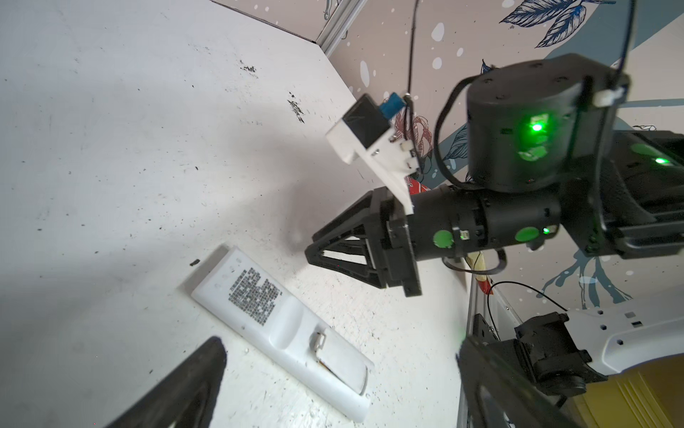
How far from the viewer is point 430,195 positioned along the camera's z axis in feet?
0.670

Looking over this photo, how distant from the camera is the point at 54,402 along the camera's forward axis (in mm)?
123

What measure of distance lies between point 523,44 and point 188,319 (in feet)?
2.310

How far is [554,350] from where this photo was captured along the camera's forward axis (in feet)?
1.076

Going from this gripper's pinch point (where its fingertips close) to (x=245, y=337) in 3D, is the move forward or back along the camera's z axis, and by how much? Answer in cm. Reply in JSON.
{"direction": "forward", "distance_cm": 9.5}

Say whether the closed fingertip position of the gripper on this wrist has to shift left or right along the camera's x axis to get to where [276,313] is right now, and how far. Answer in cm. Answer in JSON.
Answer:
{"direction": "left", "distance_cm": 5.3}

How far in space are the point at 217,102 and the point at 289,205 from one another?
0.502 ft

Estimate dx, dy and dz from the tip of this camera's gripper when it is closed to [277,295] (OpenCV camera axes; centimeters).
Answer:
(-5.5, 2.1, 11.9)

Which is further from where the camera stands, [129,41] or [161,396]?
[129,41]

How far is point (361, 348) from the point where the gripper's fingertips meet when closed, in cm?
20.0

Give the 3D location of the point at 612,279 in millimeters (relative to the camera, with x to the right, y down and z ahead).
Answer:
(602, 146, 533)

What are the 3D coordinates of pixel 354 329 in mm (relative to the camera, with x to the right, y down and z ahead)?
(16, 129, 275)

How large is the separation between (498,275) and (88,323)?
0.779 metres

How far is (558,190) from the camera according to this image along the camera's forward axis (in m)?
0.166

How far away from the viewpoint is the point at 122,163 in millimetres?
198

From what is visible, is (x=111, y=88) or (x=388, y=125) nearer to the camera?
(x=388, y=125)

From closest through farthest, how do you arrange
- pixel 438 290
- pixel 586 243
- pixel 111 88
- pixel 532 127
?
pixel 532 127 → pixel 586 243 → pixel 111 88 → pixel 438 290

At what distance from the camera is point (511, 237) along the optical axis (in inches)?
7.13

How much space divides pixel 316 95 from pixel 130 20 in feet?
0.985

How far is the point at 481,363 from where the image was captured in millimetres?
78

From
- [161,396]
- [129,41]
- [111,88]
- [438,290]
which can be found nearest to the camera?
[161,396]

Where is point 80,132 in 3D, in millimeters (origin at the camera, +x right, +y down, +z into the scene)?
(-204, -56, 188)

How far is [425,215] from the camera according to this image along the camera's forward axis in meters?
0.194

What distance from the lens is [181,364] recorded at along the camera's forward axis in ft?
0.254

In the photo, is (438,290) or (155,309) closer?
(155,309)

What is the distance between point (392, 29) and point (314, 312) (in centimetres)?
66.7

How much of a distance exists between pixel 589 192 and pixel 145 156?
0.339 m
